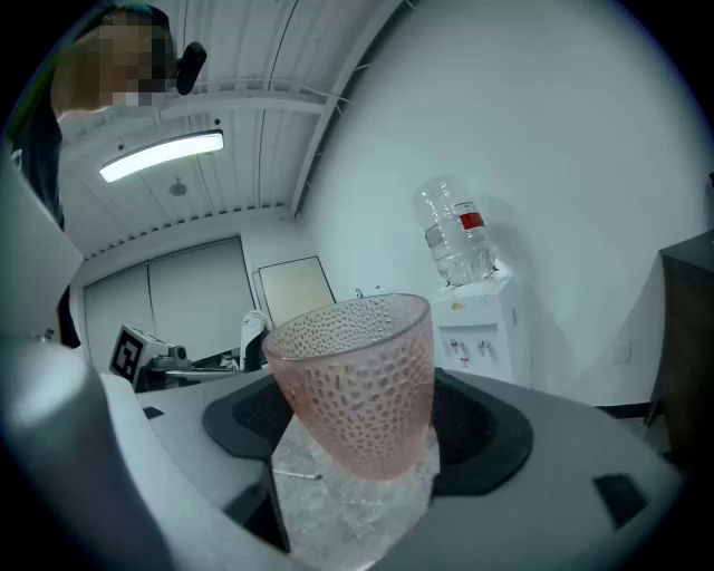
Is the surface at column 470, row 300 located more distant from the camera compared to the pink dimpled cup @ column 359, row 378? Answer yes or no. yes
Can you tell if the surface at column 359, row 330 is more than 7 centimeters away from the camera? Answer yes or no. yes
